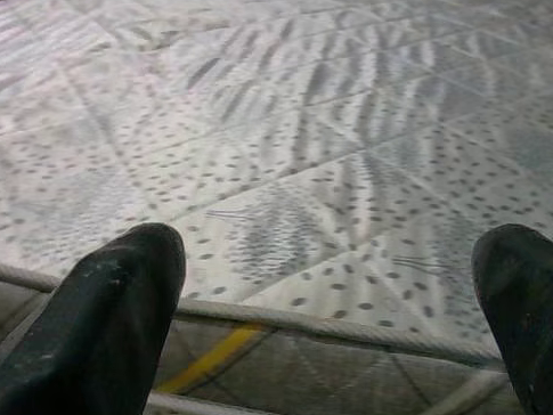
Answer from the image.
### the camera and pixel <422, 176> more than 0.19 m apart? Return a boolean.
true

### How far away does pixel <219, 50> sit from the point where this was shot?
61.6 cm

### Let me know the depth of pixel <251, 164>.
40.3 cm

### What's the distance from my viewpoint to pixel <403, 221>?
33.7 cm

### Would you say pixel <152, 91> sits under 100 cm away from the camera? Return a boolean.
true

